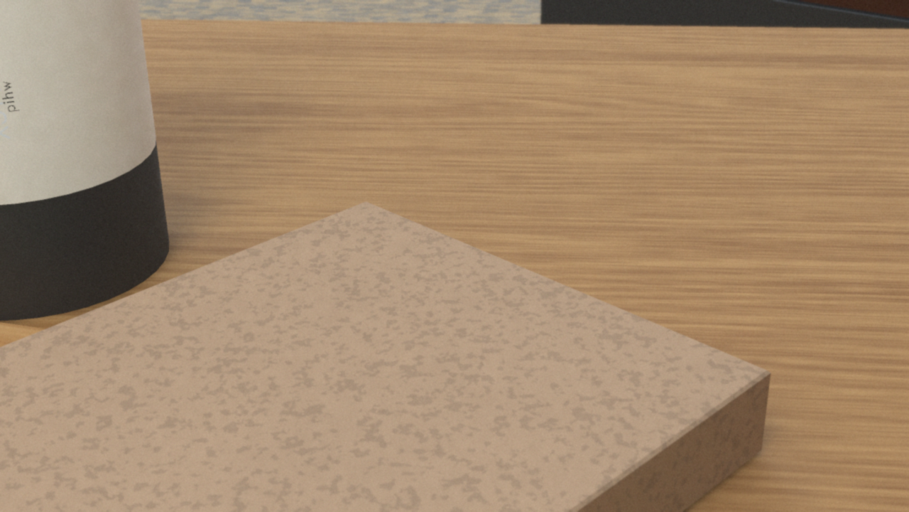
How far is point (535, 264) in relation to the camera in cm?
42.1

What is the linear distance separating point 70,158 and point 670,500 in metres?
0.208

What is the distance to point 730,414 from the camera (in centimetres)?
30.1

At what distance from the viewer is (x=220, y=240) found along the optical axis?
0.441 meters

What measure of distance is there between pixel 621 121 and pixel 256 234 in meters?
0.184

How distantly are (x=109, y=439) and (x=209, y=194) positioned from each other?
0.203m

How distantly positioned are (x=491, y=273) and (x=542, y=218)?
9.9cm

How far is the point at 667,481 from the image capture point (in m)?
0.288

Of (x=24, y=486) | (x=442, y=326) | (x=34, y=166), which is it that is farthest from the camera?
(x=34, y=166)

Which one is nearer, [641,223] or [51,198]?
[51,198]

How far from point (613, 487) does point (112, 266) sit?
20.0cm

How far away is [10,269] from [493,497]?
193 mm

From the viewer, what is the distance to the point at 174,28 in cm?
68.5

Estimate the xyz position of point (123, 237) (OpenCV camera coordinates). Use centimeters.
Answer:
(-10.8, -0.6, 39.9)

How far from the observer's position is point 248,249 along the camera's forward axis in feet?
1.231

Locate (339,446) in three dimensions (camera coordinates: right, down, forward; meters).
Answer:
(-0.027, 0.044, 0.283)

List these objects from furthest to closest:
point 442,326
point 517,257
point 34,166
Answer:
point 517,257, point 34,166, point 442,326

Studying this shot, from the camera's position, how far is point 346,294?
0.349 meters

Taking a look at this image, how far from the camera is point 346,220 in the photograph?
1.291 feet

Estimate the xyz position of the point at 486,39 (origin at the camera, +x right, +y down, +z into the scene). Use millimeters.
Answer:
(17, -116, 659)

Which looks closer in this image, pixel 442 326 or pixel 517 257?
pixel 442 326

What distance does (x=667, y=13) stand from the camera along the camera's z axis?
1.305 m
